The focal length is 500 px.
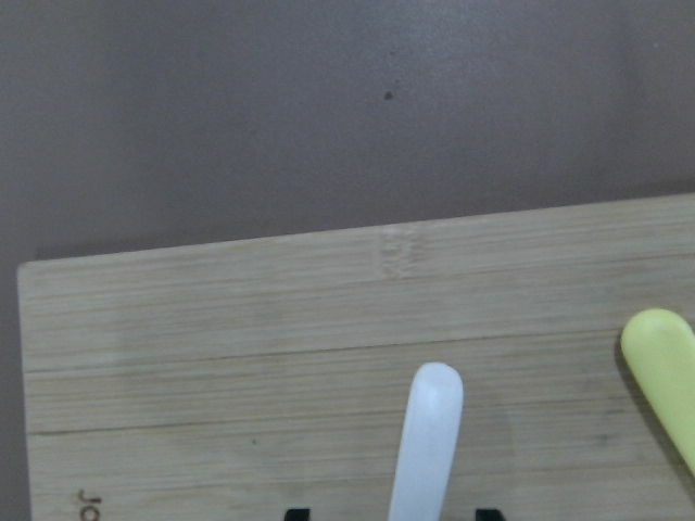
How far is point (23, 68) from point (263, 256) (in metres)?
0.134

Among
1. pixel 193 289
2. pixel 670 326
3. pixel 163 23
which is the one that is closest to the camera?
pixel 670 326

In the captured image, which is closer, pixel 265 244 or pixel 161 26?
pixel 265 244

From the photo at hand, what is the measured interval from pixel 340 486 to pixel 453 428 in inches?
1.81

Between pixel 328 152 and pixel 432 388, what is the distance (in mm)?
95

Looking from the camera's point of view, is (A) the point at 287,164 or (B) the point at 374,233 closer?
(B) the point at 374,233

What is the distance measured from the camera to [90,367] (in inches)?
7.21

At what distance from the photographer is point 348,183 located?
0.632 ft

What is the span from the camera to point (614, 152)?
183 millimetres

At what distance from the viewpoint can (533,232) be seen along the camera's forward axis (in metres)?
0.169

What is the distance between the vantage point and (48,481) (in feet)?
0.600

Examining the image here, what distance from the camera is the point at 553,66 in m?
0.187

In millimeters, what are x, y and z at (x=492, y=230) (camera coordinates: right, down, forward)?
(49, -10, 171)

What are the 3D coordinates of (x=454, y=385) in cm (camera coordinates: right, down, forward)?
(3.4, 4.0, 16.0)

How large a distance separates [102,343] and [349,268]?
0.094m

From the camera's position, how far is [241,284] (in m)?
0.179

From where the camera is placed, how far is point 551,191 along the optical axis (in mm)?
185

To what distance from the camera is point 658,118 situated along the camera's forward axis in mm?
182

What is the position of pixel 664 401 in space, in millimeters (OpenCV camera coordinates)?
(98, 44, 155)

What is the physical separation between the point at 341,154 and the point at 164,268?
7.8 centimetres

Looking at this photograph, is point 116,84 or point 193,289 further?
point 116,84

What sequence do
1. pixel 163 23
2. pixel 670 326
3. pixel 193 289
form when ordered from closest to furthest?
pixel 670 326
pixel 193 289
pixel 163 23

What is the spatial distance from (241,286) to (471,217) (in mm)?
84
